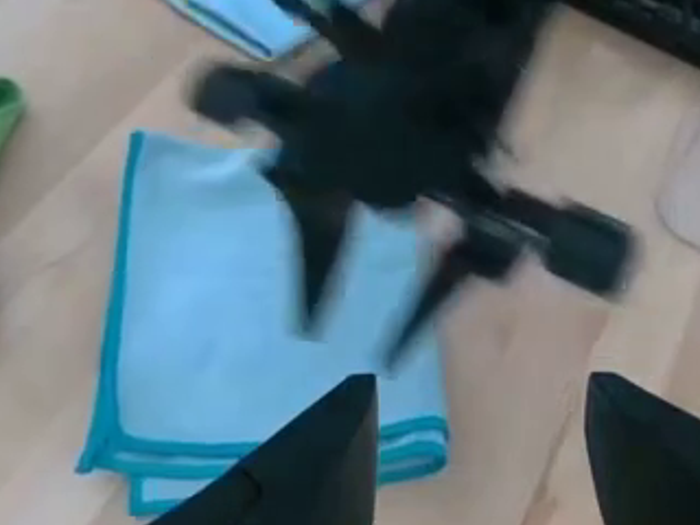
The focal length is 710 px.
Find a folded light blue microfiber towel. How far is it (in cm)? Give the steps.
Location: (252, 313)
Edge pixels: (104, 318), (443, 372)
Size in pixels = √((443 - 104)² + (372 - 318)²) = 343 px
Actual size ≈ 18.5 cm
Depth = focal length × actual size / size in pixels = 710 × 18.5 / 343 = 38.3 cm
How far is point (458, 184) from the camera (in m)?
0.248
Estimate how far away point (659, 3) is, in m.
0.578
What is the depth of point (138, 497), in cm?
34.1
